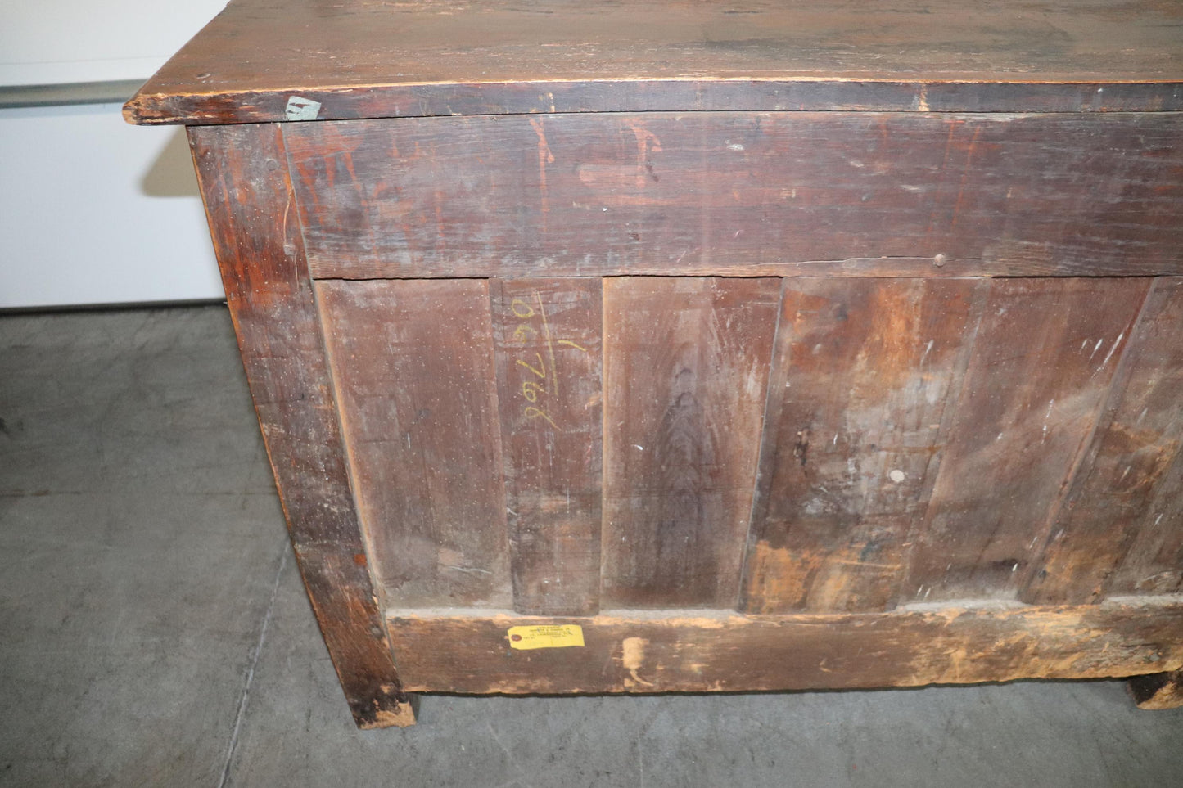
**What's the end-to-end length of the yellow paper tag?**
Measured end to end, the yellow paper tag is approximately 11 cm.

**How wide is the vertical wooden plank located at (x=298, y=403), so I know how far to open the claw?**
In reality, the vertical wooden plank located at (x=298, y=403) is 10 cm wide.

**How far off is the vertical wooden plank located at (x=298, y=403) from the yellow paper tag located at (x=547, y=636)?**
A straight line from the yellow paper tag located at (x=547, y=636) to the vertical wooden plank located at (x=298, y=403) would be 54 cm long.

